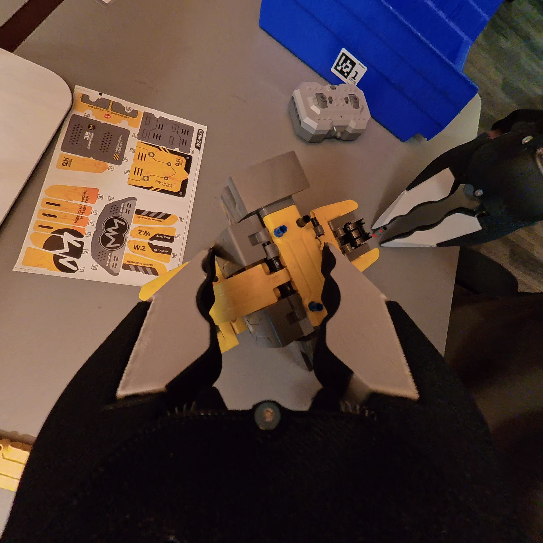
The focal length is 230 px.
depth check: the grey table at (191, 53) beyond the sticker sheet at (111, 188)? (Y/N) Y
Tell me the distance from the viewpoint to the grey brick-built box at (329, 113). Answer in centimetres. Roughly 27.7 cm.
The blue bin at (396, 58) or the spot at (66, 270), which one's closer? That's the spot at (66, 270).
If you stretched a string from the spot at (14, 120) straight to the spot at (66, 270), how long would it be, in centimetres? approx 14.4 cm
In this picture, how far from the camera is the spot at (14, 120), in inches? 8.1 in from the camera.
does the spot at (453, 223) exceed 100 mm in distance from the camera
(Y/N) Y
